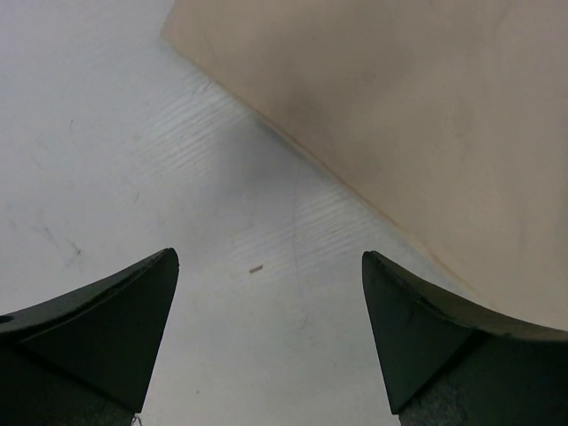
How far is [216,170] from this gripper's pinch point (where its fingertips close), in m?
0.09

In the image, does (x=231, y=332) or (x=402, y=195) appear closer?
(x=402, y=195)

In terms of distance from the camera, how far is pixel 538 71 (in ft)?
0.63

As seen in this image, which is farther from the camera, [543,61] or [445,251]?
[445,251]

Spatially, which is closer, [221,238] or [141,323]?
[141,323]

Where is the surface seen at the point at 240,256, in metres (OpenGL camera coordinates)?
(-0.028, -0.027, -0.236)

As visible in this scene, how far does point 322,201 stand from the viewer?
8.73 inches

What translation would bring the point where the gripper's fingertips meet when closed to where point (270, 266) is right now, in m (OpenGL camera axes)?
(-0.003, -0.017, -0.088)

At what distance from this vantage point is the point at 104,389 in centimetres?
8.9

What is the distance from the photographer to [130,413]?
0.10 m

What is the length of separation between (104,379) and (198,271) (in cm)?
15.1

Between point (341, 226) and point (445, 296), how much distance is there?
5.39 inches

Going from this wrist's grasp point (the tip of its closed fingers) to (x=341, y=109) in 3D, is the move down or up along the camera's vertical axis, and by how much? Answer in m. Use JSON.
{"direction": "up", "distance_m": 0.079}

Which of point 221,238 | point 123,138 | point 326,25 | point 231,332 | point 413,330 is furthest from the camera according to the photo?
point 231,332

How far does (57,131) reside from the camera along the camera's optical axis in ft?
0.68

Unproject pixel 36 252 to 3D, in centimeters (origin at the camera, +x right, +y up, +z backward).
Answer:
(-16.6, -2.4, -23.4)

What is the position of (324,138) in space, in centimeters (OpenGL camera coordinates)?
(2.5, 4.6, -20.7)

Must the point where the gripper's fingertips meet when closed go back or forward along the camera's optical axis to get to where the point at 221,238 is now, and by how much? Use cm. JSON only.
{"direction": "forward", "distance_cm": 8.1}

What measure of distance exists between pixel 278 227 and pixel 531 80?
169 mm

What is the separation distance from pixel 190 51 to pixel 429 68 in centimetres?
13.3

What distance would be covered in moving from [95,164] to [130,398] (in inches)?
6.14

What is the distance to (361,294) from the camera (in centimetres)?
24.5

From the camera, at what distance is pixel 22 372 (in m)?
0.06

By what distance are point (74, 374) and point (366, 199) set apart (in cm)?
18.0

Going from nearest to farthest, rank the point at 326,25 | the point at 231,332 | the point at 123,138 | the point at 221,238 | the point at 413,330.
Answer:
the point at 413,330
the point at 326,25
the point at 123,138
the point at 221,238
the point at 231,332

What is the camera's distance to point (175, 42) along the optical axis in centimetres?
18.9

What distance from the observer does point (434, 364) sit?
7.9 centimetres
